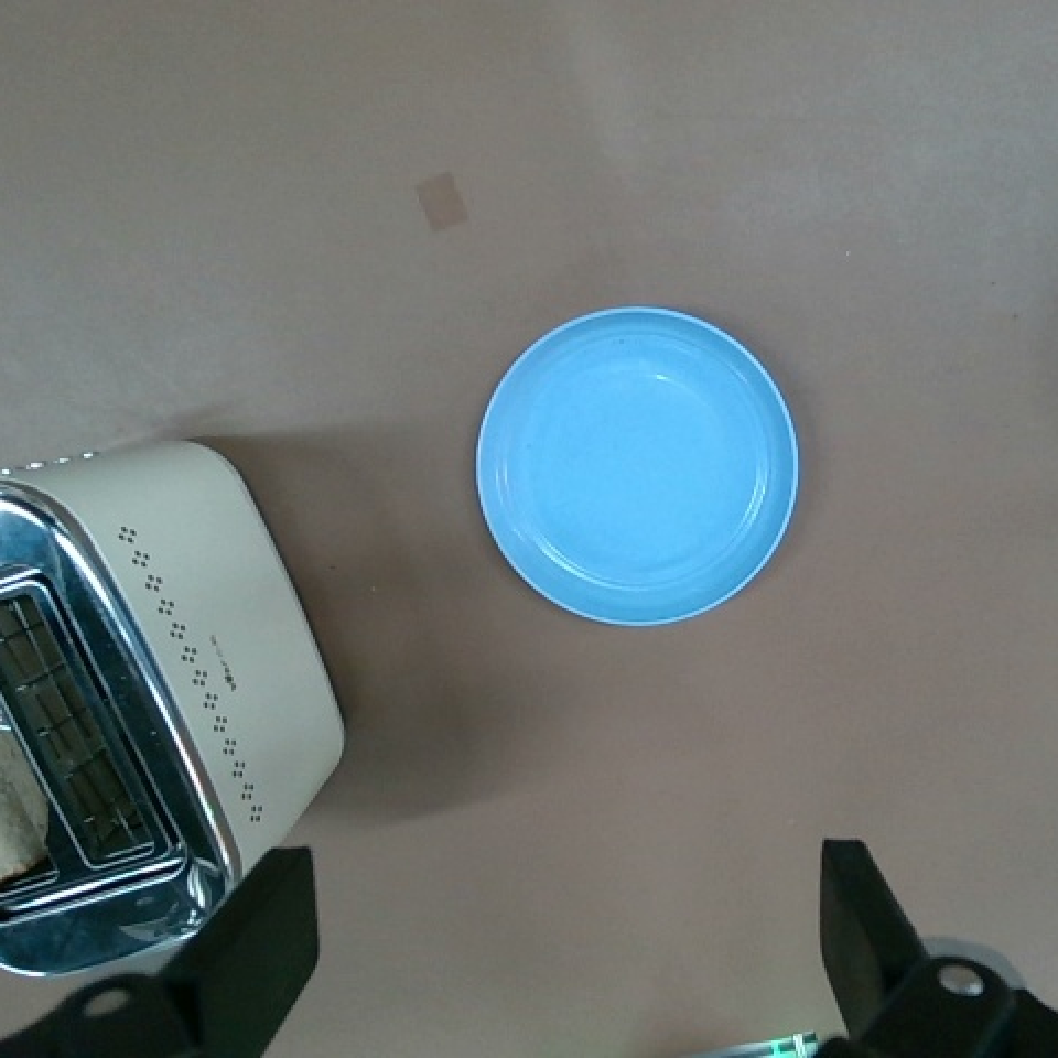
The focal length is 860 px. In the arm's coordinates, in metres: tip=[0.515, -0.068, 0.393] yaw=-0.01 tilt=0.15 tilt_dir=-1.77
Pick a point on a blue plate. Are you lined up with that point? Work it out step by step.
Blue plate: at (638, 446)
Going straight down, the gripper lands at: (629, 489)
Error right in the image ≈ 0.007 m
Error up in the image ≈ 0.027 m
Image right, in the arm's axes = (cos(yaw), sin(yaw)) = (cos(-0.01), sin(-0.01)) = (1.000, -0.010)
Image up, in the arm's axes = (-sin(yaw), cos(yaw)) = (0.010, 1.000)
Move = error right × image right + error up × image up = 0.007 × (1.000, -0.010) + 0.027 × (0.010, 1.000) = (0.007, 0.027) m
New position = tip + move = (0.515, -0.068) + (0.007, 0.027) = (0.522, -0.041) m
Length of the move = √(0.007² + 0.027²) = 0.028 m
Lined up (within 0.02 m)? 0.028 ≥ 0.02, so no
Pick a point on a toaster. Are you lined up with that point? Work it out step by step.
Toaster: at (109, 600)
Going straight down, the gripper lands at: (629, 489)
Error right in the image ≈ -0.234 m
Error up in the image ≈ -0.015 m
Image right, in the arm's axes = (cos(yaw), sin(yaw)) = (cos(-0.01), sin(-0.01)) = (1.000, -0.010)
Image up, in the arm's axes = (-sin(yaw), cos(yaw)) = (0.010, 1.000)
Move = error right × image right + error up × image up = -0.234 × (1.000, -0.010) + (-0.015) × (0.010, 1.000) = (-0.234, -0.013) m
New position = tip + move = (0.515, -0.068) + (-0.234, -0.013) = (0.281, -0.081) m
Length of the move = √((-0.234)² + (-0.013)²) = 0.234 m
Lined up (within 0.02 m)? 0.234 ≥ 0.02, so no
